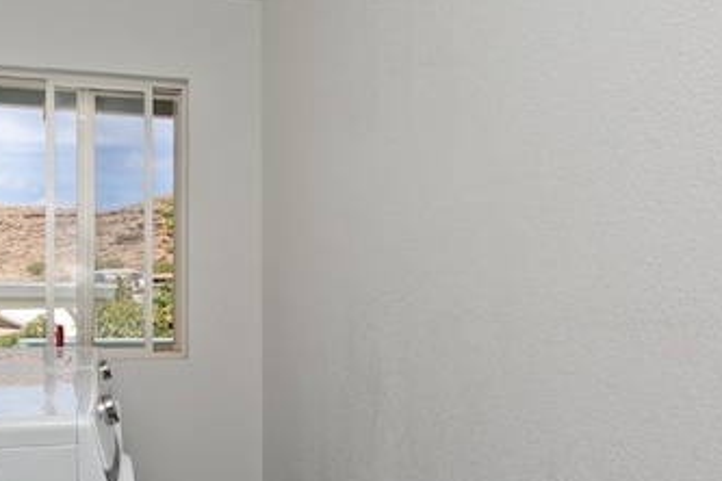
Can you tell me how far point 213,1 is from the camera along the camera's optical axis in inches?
113

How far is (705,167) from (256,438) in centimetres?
229

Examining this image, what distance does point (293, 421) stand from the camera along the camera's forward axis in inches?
93.0

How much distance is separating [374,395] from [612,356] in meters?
0.84

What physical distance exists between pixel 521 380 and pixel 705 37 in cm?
56

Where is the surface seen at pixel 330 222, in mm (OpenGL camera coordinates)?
(-110, 53, -2076)

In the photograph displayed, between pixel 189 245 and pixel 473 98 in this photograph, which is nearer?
pixel 473 98

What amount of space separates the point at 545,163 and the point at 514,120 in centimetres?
12

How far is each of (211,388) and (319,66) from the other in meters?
1.41

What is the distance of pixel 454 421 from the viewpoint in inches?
52.7

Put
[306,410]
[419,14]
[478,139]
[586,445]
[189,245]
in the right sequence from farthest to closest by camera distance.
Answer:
[189,245], [306,410], [419,14], [478,139], [586,445]

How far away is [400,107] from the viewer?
1.65 meters

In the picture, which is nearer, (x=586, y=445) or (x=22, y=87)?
(x=586, y=445)

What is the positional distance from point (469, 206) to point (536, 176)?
20 centimetres

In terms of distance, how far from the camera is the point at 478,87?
134 centimetres

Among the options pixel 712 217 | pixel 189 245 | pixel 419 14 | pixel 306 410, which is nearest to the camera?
pixel 712 217

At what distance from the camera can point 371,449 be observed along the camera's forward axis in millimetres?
1709

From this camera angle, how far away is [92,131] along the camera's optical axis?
2711 mm

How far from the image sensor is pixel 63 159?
8.71 ft

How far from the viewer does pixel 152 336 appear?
8.92 ft

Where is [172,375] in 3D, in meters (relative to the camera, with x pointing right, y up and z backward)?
(-0.82, -0.59, -2.63)

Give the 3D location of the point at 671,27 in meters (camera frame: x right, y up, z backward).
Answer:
(0.38, 0.26, -0.93)
